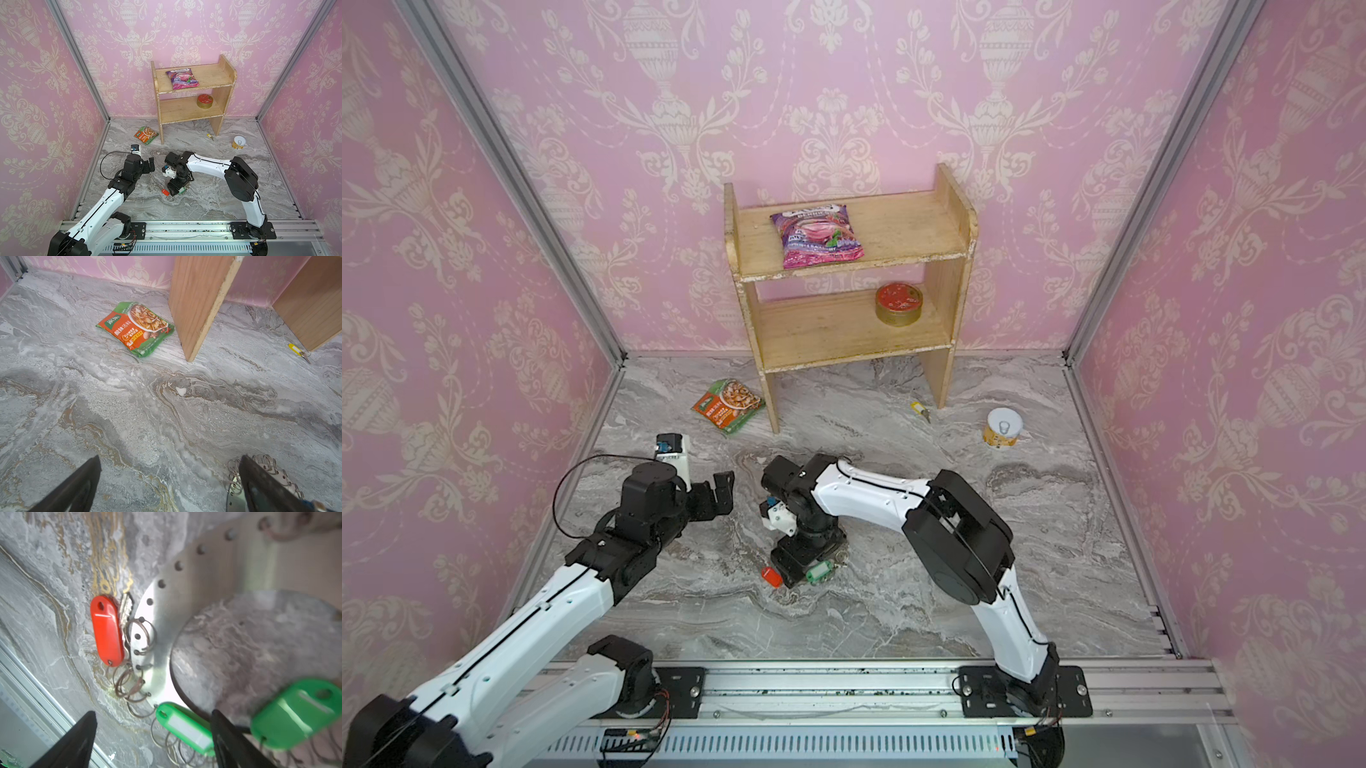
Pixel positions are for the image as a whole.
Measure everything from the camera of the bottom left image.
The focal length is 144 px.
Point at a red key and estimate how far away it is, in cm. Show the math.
Position in the image: (107, 631)
Edges: (102, 595), (112, 666)
Size in pixels = √((112 - 102)² + (666 - 595)²) = 72 px
True size ≈ 5.1 cm
Depth = focal length · true size / size in pixels = 144 · 5.1 / 72 = 10.2 cm
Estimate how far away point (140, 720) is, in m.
0.133
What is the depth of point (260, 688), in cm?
8.3
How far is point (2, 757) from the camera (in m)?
0.437
